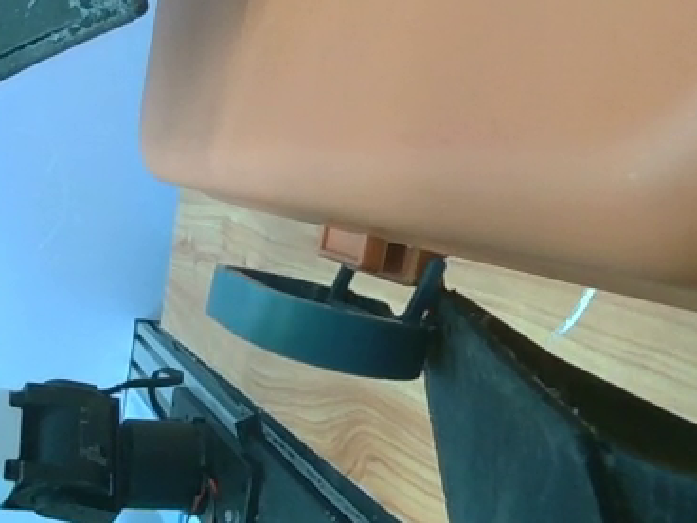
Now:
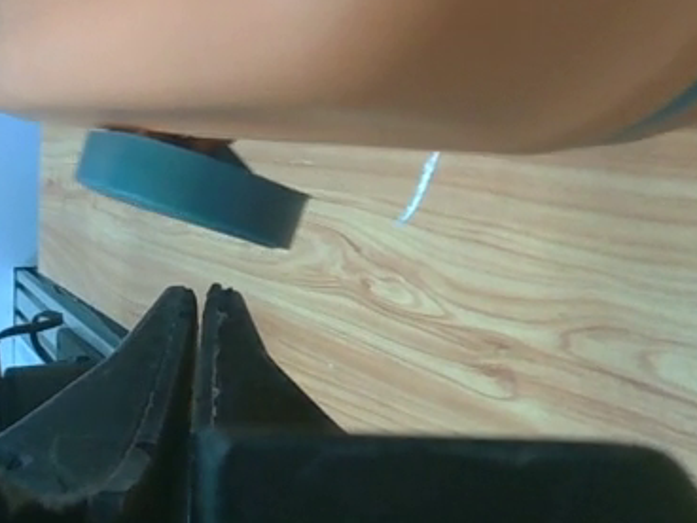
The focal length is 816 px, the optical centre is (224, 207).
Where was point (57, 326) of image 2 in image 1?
[176, 385]
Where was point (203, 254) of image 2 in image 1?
hidden
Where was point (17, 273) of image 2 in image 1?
[138, 325]
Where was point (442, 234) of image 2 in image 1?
[603, 352]
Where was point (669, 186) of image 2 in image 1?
out of view
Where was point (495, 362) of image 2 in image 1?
hidden
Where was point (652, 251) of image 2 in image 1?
out of view
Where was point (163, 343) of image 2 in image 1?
on the gripper
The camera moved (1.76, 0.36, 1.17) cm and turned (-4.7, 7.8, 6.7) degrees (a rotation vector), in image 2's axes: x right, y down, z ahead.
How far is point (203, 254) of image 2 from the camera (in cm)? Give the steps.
Same point in image 1: hidden, so can't triangulate
Estimated depth ≈ 43.5 cm
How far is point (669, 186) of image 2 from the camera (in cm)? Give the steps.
Same point in image 1: out of view, so can't triangulate
Estimated depth ≈ 19.1 cm
